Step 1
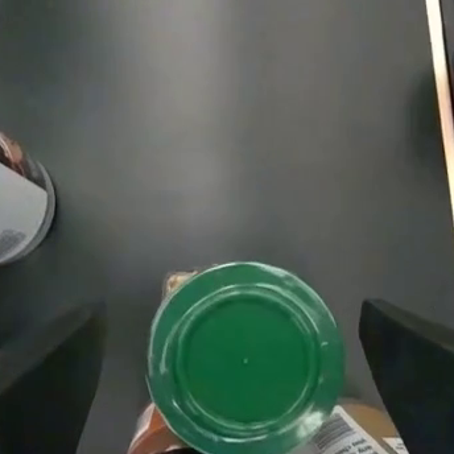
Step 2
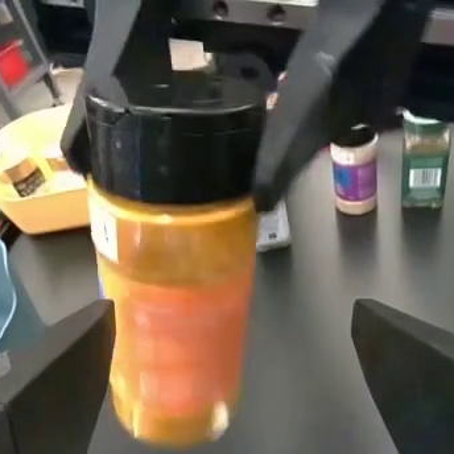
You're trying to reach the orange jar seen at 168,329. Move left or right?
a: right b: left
b: left
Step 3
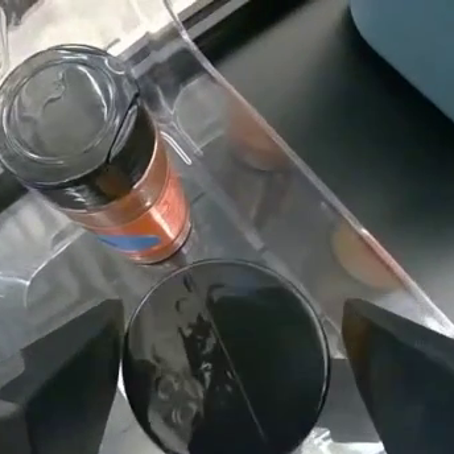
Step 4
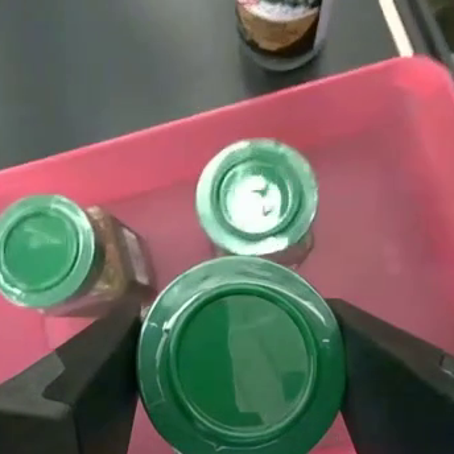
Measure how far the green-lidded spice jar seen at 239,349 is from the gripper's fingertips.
0.8 inches
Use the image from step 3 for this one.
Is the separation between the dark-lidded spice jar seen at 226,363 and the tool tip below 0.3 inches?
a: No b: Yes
a: No
